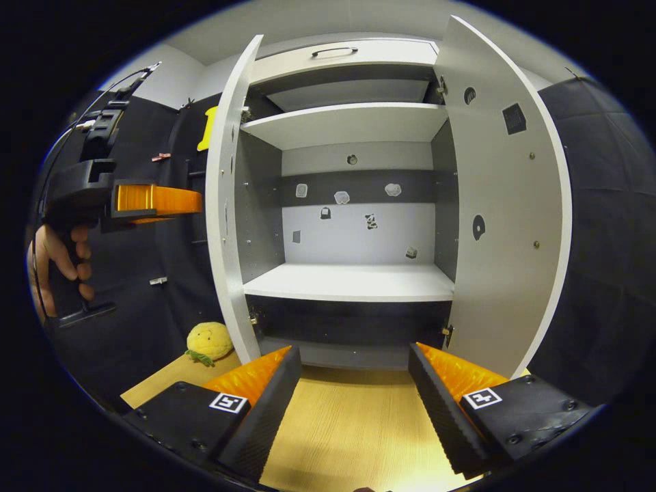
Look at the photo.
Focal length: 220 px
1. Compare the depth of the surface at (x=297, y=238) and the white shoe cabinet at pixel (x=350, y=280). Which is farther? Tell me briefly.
The surface at (x=297, y=238) lies farther out.
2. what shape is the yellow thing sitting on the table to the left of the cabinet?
roundish, like a ball
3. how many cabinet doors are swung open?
there are two open doors.
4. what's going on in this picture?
a gripper with orange-tipped jaws faces an open white and grey cabinet on a wooden surface, with a yellow object off to the left and dark cloth around it.
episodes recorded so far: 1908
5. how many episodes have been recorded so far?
1908 episodes
